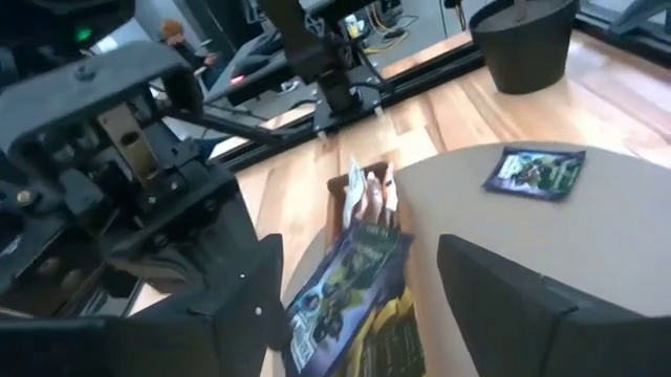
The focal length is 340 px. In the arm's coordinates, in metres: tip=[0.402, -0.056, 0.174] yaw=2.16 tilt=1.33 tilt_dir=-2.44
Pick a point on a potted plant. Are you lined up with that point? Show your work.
Potted plant: at (520, 27)
Where the gripper would land if lowered vertically: below the image
Offset right in the image ≈ 0.183 m
Offset up in the image ≈ 0.331 m
Image right, in the arm's axes = (cos(yaw), sin(yaw)) = (cos(2.16), sin(2.16)) = (-0.556, 0.831)
Image up, in the arm's axes = (-sin(yaw), cos(yaw)) = (-0.831, -0.556)
Move = offset right · image right + offset up · image up = 0.183 · (-0.556, 0.831) + 0.331 · (-0.831, -0.556) = (-0.377, -0.032) m
New position = tip + move = (0.402, -0.056) + (-0.377, -0.032) = (0.025, -0.088) m
Distance to move = √((-0.377)² + (-0.032)²) = 0.378 m
Lined up (within 0.02 m)? 0.378 ≥ 0.02, so no
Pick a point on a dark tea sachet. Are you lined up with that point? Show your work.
Dark tea sachet: at (535, 173)
Where the gripper would land if lowered vertically: below the image
Offset right in the image ≈ 0.129 m
Offset up in the image ≈ 0.204 m
Image right, in the arm's axes = (cos(yaw), sin(yaw)) = (cos(2.16), sin(2.16)) = (-0.556, 0.831)
Image up, in the arm's axes = (-sin(yaw), cos(yaw)) = (-0.831, -0.556)
Move = offset right · image right + offset up · image up = 0.129 · (-0.556, 0.831) + 0.204 · (-0.831, -0.556) = (-0.241, -0.006) m
New position = tip + move = (0.402, -0.056) + (-0.241, -0.006) = (0.161, -0.062) m
Distance to move = √((-0.241)² + (-0.006)²) = 0.241 m
Lined up (within 0.02 m)? 0.241 ≥ 0.02, so no
